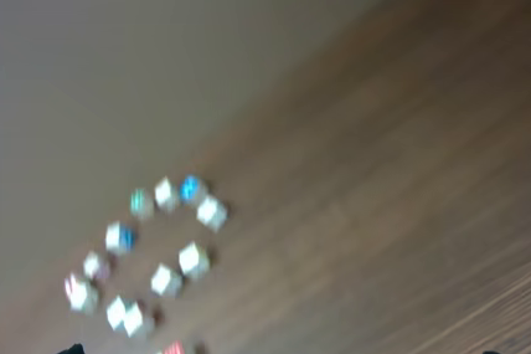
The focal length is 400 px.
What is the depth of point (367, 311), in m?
0.464
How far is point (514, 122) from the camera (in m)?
0.485
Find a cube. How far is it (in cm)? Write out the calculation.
Location: (194, 260)
Edge pixels: (185, 248), (203, 274)
Apparent size = √((203 - 185)² + (274 - 248)²) = 32 px
Real size ≈ 4.6 cm
Distance from the camera = focal length · real size / apparent size = 400 · 4.6 / 32 = 57.5 cm
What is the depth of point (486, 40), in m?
0.559
